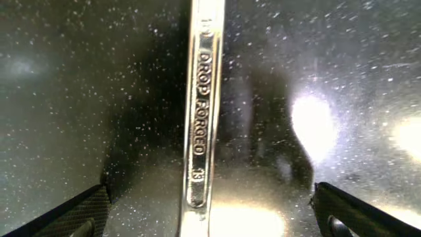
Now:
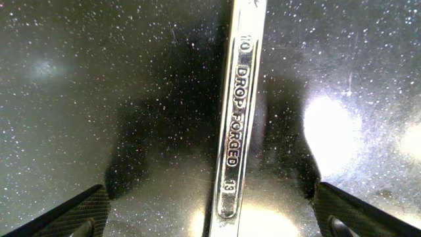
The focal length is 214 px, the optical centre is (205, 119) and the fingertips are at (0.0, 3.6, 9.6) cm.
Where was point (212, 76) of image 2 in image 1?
[178, 63]
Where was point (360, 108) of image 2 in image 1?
[327, 94]
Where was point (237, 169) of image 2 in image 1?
[205, 157]
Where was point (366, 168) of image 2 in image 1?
[335, 153]
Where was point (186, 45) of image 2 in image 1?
[148, 32]
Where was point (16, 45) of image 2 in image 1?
out of view
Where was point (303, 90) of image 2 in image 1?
[270, 76]
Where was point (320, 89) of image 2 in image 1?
[286, 74]
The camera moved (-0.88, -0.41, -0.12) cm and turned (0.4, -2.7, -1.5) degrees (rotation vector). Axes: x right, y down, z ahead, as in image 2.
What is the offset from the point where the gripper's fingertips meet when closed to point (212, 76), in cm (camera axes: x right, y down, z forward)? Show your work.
Same point in image 1: (178, 63)
Lens distortion: small
Corrected for the turn = (178, 63) rotated by (-0.4, 2.7, 1.5) degrees = (190, 64)
Disparity in x = 190 − 212 = -22 px
Pixels from centre = 190 − 205 = -15 px
Depth = (focal length × move right − pixels from centre × move ahead) / disparity = (214 × (-0.88) − (-15) × (-0.12)) / (-22) = (-188.32 − 1.8) / (-22) = -190.12 / (-22) = 8.6 cm
Right of the camera = (x − centre x) × depth / focal length = (212 − 205) × 8.6 / 214 = 0.3 cm
Down from the camera = (y − centre y) × depth / focal length = (76 − 119) × 8.6 / 214 = -1.7 cm
From the fingertips = (right, down, depth) − fingertips = (0.3, -1.7, 8.6) − (0.0, 3.6, 9.6) = (0.3, -5.3, -1.0) cm
Between the fingers? no
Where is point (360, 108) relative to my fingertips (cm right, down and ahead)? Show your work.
Same point in image 1: (327, 94)
Lens distortion: small
Corrected for the turn = (327, 94) rotated by (-0.4, 2.7, 1.5) degrees = (341, 98)
Disparity in x = 341 − 360 = -19 px
Pixels from centre = 341 − 205 = 136 px
Depth = (focal length × move right − pixels from centre × move ahead) / disparity = (214 × (-0.88) − 136 × (-0.12)) / (-19) = (-188.32 − (-16.32)) / (-19) = -172 / (-19) = 9.1 cm
Right of the camera = (x − centre x) × depth / focal length = (360 − 205) × 9.1 / 214 = 6.6 cm
Down from the camera = (y − centre y) × depth / focal length = (108 − 119) × 9.1 / 214 = -0.5 cm
From the fingertips = (right, down, depth) − fingertips = (6.6, -0.5, 9.1) − (0.0, 3.6, 9.6) = (6.6, -4.1, -0.5) cm
Between the fingers? no
